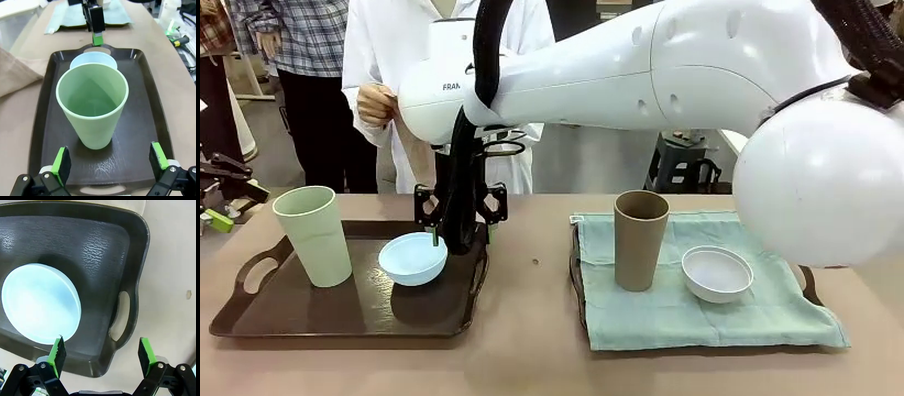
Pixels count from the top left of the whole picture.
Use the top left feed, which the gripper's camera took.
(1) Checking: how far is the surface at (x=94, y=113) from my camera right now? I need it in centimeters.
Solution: Around 28.7 cm.
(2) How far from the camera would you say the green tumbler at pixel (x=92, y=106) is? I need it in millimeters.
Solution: Around 272 mm.
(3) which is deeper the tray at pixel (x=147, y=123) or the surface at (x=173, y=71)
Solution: The surface at (x=173, y=71).
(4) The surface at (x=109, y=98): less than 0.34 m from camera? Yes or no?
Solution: Yes.
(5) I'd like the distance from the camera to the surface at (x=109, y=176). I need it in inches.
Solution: Around 10.0 in.
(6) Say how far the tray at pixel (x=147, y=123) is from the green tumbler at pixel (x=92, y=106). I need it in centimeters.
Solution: Around 13.7 cm.
